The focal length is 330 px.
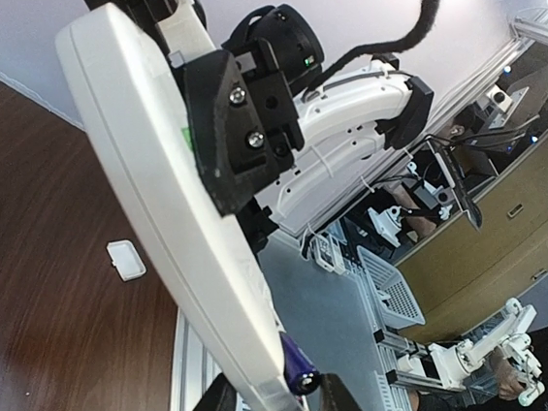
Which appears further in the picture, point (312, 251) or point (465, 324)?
point (465, 324)

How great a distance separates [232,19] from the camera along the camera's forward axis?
0.48m

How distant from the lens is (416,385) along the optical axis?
2.204 ft

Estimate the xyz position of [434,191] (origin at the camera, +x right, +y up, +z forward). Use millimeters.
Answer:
(404, 38, 759)

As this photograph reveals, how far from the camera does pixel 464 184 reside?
58.9cm

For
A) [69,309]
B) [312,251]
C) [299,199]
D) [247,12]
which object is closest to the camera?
[69,309]

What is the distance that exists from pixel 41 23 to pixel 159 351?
58.7 centimetres

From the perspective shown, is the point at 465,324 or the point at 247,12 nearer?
the point at 247,12

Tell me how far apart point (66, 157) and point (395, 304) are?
0.99m

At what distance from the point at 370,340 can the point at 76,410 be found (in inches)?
25.21

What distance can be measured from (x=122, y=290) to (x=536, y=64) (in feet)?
2.89

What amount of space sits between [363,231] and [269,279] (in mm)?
743

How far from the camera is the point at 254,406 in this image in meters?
0.08

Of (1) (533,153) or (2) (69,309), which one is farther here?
(1) (533,153)

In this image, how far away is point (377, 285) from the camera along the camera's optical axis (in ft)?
3.21

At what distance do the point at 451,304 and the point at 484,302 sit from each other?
1.158 ft

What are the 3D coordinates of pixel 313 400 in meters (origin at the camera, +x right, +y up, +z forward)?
(0.064, -0.312, 0.457)

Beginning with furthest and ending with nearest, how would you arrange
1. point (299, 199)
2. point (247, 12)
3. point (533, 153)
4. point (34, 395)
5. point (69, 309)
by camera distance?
point (533, 153) → point (247, 12) → point (299, 199) → point (69, 309) → point (34, 395)

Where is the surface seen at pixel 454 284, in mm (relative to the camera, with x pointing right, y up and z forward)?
(1521, -653, 2411)

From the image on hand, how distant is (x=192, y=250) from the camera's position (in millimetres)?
68

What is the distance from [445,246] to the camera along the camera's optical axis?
8.503 ft

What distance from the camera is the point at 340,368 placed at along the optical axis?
555mm

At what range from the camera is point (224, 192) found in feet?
0.27
